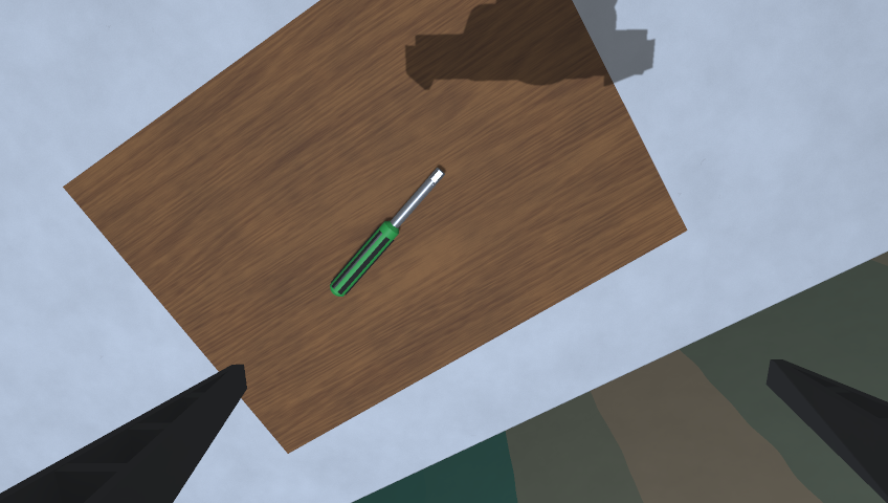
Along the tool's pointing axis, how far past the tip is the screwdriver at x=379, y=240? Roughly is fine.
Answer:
~11 inches
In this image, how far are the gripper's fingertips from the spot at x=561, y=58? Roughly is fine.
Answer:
~13 inches
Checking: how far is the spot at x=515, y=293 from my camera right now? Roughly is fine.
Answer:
~17 inches
